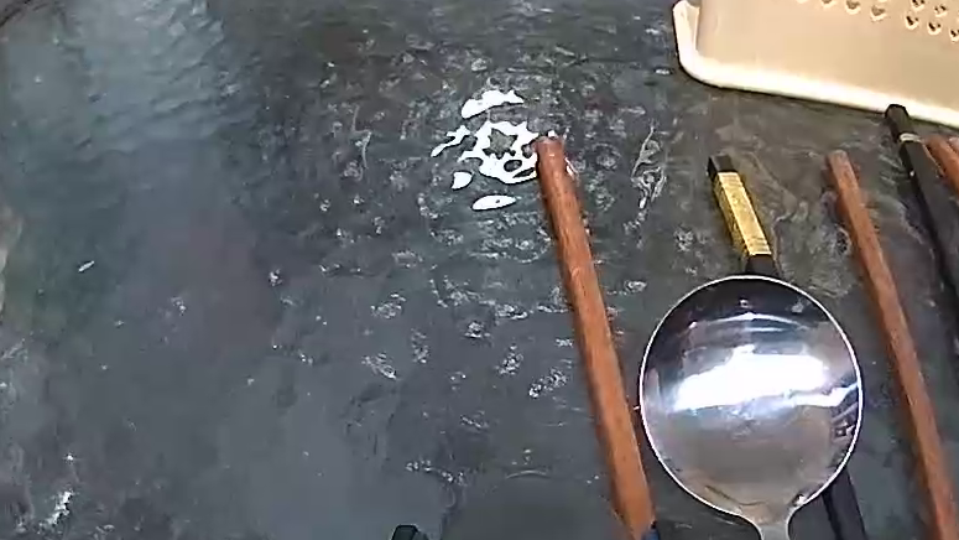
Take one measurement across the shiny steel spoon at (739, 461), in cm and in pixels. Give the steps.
True size ≈ 3.7 cm
Opposite edges: (652, 447), (834, 478)
Size in pixels = √((834 - 652)² + (478 - 447)²) = 185 px
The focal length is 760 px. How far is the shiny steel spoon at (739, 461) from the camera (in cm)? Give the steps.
Depth = focal length × true size / size in pixels = 760 × 3.7 / 185 = 15.2 cm
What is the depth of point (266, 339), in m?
0.170
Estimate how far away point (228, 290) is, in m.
0.179
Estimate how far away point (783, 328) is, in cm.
14.6
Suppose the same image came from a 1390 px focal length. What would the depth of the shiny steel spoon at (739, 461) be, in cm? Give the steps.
Depth = focal length × true size / size in pixels = 1390 × 3.7 / 185 = 27.8 cm
